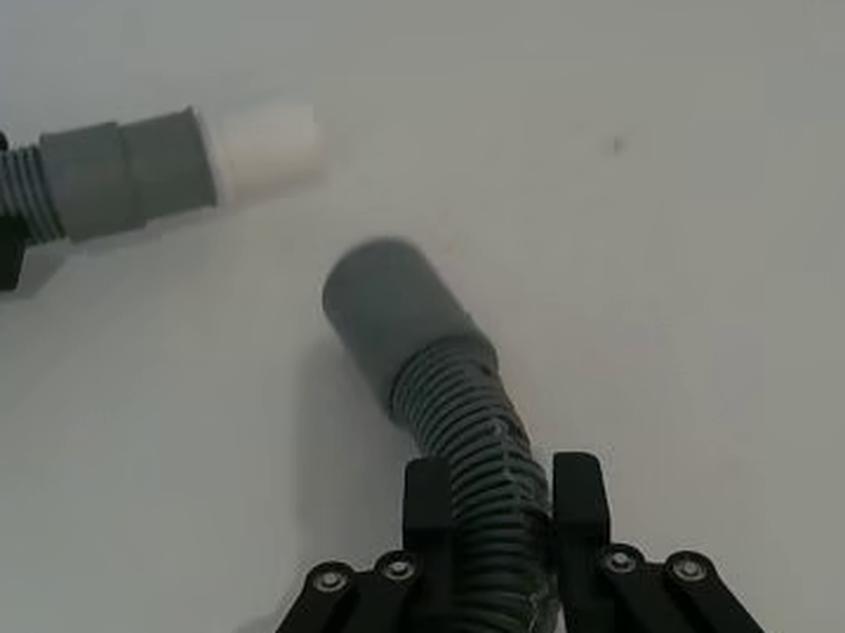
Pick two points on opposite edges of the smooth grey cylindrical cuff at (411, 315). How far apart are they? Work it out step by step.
Real size ~ 2.3 cm
Opposite edges: (351, 352), (449, 292)
Size in the image = sqrt((449 - 351)**2 + (352 - 292)**2) = 115 px
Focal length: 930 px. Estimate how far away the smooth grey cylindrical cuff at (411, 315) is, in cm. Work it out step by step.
Depth = focal length * real size / size in the image = 930 * 2.3 / 115 = 18.6 cm
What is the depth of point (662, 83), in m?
0.226
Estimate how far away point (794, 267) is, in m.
0.202
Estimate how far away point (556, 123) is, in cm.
22.1
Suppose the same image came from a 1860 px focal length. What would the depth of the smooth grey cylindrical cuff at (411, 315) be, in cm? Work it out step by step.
Depth = focal length * real size / size in the image = 1860 * 2.3 / 115 = 37.2 cm
